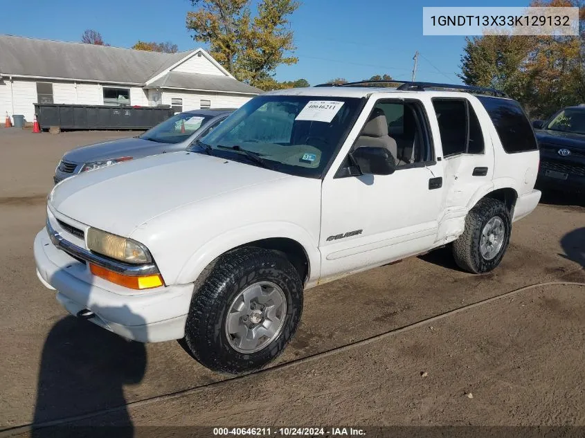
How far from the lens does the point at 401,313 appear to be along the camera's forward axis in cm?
446

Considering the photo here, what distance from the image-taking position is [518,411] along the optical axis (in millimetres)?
3104

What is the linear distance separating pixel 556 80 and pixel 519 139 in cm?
2772

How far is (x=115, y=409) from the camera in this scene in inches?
117

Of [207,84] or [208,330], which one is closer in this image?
[208,330]

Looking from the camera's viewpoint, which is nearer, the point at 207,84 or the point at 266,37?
the point at 207,84

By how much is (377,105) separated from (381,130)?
8.8 inches

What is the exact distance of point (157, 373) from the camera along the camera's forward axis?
3.37 m

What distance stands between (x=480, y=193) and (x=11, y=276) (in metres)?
4.72

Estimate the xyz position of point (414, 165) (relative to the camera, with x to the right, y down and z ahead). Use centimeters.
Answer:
(104, -46, 425)

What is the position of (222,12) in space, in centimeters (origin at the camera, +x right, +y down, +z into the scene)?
(-573, -1690, 4066)

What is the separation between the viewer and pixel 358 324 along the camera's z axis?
13.9ft

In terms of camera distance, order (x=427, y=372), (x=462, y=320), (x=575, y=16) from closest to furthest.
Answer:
(x=427, y=372)
(x=462, y=320)
(x=575, y=16)

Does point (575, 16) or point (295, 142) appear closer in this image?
point (295, 142)

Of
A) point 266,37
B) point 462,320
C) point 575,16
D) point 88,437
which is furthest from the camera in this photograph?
point 266,37

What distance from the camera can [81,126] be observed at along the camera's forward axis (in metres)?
24.4

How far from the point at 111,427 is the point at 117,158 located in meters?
5.28

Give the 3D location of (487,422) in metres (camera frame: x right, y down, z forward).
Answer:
(1.17, 1.23, 2.99)

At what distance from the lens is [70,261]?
330 cm

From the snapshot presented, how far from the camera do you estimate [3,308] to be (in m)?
4.18

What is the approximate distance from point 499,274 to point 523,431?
2.87 meters

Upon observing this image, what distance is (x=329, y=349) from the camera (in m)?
3.77

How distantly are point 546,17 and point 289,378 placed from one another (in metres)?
34.0
